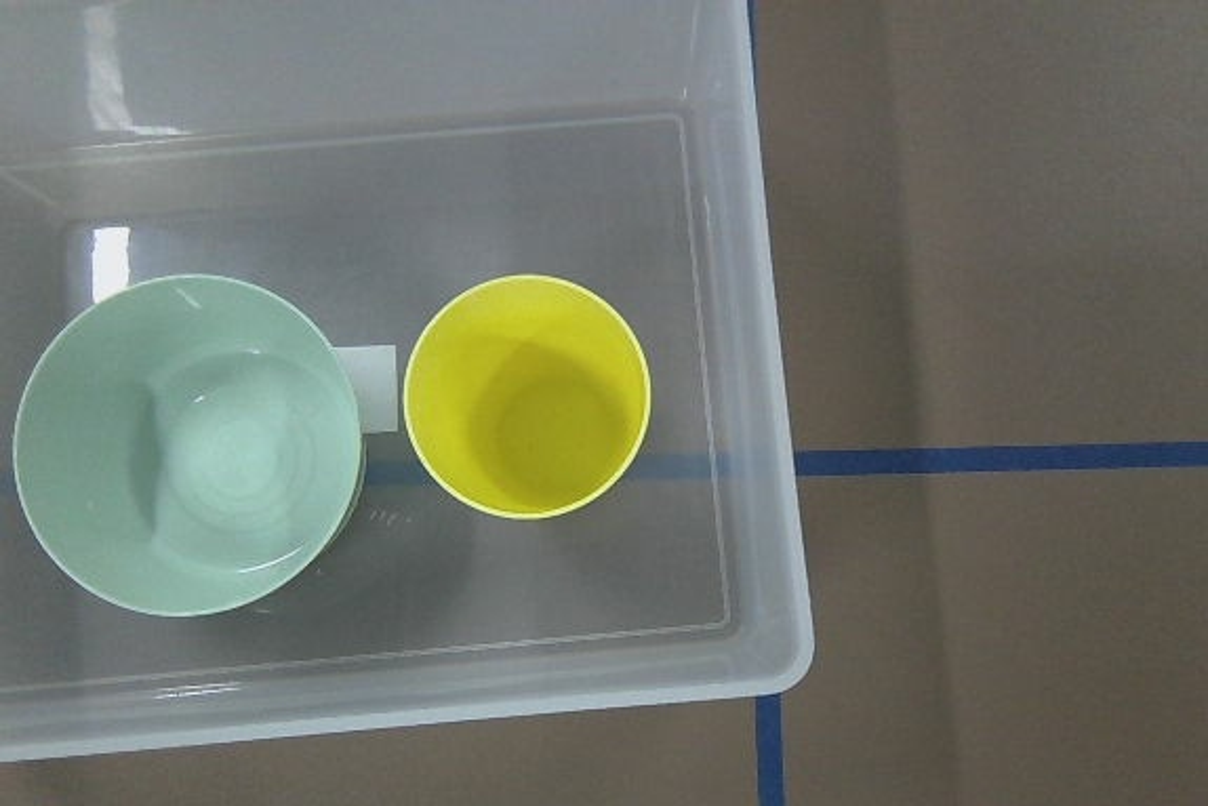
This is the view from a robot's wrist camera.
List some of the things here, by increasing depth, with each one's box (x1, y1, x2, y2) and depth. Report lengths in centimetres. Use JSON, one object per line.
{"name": "light green bowl", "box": [15, 276, 364, 617], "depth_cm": 38.0}
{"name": "yellow cup", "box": [404, 276, 650, 520], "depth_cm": 38.4}
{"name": "clear plastic bin", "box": [0, 0, 812, 760], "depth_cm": 39.6}

